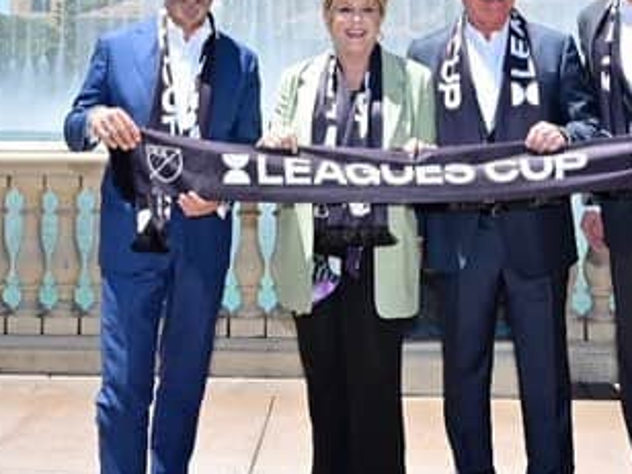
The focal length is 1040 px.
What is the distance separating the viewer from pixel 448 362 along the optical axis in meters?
3.50

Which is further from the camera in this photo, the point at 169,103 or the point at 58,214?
the point at 58,214

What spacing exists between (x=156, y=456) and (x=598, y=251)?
1634mm

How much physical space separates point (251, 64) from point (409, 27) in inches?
1121

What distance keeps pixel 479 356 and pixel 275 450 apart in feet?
4.36

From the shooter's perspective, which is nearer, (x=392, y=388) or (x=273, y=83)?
(x=392, y=388)

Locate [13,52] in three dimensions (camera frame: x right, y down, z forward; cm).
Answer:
(-898, -556, 3148)

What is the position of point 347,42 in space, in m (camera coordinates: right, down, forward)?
(0.10, -0.62, 3.25)

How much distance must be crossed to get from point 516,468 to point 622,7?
6.35 ft

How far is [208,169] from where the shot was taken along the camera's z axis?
10.6ft

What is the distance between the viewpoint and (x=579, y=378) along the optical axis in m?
5.28

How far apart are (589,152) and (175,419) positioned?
60.2 inches

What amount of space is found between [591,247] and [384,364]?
874 mm

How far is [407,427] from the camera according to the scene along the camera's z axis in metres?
4.84

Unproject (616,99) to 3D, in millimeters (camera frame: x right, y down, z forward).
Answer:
(981, -447, 3307)

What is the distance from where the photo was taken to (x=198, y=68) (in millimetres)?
3384

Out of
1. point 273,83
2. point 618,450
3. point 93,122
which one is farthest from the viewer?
point 273,83

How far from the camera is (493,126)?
3.42 metres

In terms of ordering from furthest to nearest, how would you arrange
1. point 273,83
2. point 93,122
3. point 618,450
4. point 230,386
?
1. point 273,83
2. point 230,386
3. point 618,450
4. point 93,122

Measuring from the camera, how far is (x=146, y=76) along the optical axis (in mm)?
3373

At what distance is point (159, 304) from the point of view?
331cm

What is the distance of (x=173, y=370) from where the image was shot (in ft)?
11.0

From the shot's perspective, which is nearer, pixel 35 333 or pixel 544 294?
pixel 544 294
